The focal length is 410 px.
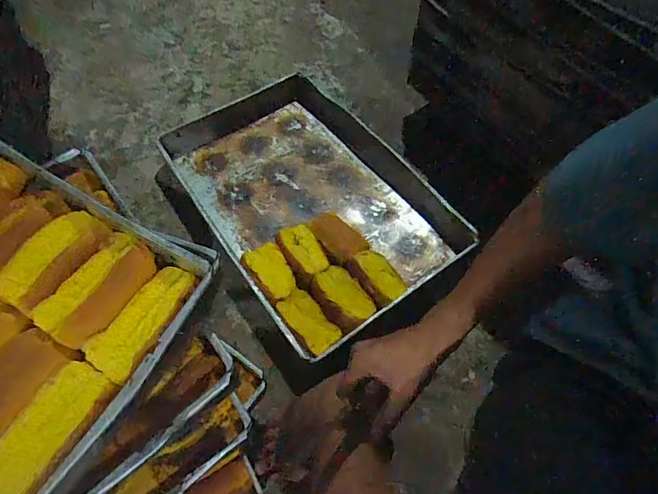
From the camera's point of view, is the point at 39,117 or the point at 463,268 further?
the point at 39,117

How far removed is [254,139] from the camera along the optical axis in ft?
3.079

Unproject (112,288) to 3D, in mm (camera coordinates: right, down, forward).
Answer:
(-218, 42, 404)

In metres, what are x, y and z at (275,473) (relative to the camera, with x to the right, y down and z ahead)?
(-0.076, 0.322, 0.579)

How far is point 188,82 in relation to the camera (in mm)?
1023

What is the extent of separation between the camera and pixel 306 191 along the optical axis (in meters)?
0.883

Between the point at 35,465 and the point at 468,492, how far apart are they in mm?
345

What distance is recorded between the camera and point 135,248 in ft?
1.376

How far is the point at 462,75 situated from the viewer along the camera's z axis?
526mm

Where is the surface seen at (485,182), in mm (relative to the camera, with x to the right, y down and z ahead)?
(274, -113, 725)

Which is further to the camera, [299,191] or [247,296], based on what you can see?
[299,191]

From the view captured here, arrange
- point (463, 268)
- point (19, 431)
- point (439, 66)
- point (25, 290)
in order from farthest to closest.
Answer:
point (463, 268)
point (439, 66)
point (25, 290)
point (19, 431)

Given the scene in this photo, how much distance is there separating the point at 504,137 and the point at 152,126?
77.0 cm

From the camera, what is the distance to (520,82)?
536 mm

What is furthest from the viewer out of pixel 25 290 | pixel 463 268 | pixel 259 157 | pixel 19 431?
pixel 259 157

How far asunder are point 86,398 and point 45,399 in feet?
0.138

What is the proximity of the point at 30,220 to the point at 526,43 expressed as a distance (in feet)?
1.953

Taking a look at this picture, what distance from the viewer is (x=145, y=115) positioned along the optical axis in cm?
99.1

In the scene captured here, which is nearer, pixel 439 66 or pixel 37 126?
pixel 439 66

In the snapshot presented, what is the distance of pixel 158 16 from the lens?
1.097 m

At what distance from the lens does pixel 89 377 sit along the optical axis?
352mm

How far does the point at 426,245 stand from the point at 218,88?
2.183 feet

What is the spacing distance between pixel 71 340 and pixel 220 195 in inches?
20.73
